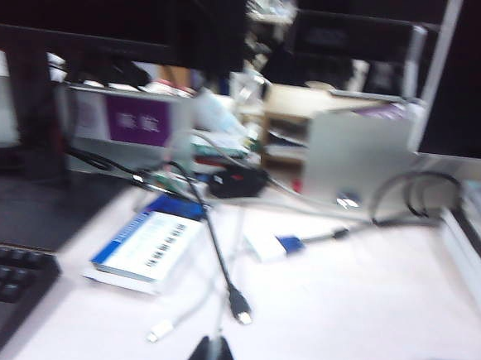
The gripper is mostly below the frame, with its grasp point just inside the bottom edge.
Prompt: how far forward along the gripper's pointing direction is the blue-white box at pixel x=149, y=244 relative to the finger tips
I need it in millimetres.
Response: 340 millimetres

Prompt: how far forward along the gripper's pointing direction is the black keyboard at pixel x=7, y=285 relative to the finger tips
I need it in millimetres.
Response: 238 millimetres

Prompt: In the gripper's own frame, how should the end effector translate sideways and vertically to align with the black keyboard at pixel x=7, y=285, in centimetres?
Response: left by 25.0 centimetres / down by 19.3 centimetres

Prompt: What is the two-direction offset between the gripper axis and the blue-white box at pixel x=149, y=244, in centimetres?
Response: left by 12.8 centimetres / down by 21.3 centimetres

